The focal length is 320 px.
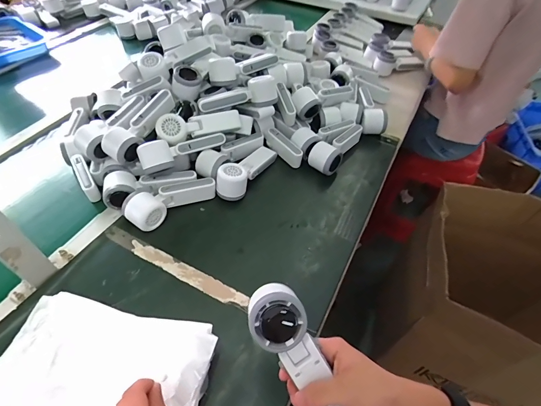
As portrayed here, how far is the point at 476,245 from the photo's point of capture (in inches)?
40.17

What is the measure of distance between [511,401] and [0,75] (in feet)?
5.585

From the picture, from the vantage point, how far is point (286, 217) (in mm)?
642

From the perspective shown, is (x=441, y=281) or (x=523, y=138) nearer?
(x=441, y=281)

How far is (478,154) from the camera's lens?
105.7 cm

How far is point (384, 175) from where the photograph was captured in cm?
68.5

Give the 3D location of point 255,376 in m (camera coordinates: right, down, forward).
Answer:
(-0.021, 0.237, 0.442)

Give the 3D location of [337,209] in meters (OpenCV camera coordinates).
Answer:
(0.132, 0.013, 0.644)

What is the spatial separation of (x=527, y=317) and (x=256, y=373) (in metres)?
0.914

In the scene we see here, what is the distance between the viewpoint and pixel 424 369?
3.036 feet

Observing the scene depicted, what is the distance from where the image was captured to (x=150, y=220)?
0.563 metres

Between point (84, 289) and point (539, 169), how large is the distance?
1843 mm

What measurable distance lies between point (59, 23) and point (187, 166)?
95.1 centimetres

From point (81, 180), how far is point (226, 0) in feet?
3.166

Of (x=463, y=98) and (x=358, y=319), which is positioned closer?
(x=463, y=98)

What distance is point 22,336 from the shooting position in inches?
15.84

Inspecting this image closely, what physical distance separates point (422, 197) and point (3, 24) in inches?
69.40

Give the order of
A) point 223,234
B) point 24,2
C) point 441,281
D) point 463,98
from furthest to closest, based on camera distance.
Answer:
point 24,2 → point 463,98 → point 441,281 → point 223,234

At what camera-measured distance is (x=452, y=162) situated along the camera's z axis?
1093 millimetres

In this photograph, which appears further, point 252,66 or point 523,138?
point 523,138

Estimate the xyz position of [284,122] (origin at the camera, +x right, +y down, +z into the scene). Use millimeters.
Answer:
(31, -185, 745)

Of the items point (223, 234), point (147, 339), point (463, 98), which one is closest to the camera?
point (147, 339)

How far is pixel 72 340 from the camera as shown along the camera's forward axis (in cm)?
41.0
